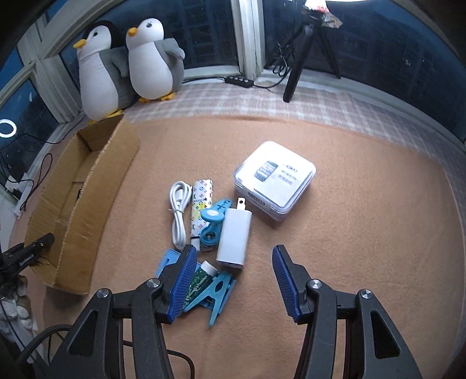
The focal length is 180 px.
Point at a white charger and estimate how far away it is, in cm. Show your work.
Pixel: (234, 233)
Opposite edges: (221, 230), (248, 234)
Apparent span = √((248 - 221)² + (234 - 230)²) = 27 px
Real span ≈ 2.3 cm
Depth = focal length · real span / apparent span = 180 · 2.3 / 27 = 15.3 cm
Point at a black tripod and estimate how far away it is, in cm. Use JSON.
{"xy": [300, 67], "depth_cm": 23.1}
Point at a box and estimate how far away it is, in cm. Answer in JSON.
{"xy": [96, 186], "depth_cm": 17.3}
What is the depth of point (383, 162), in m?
0.20
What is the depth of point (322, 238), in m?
0.17
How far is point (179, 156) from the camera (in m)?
0.24
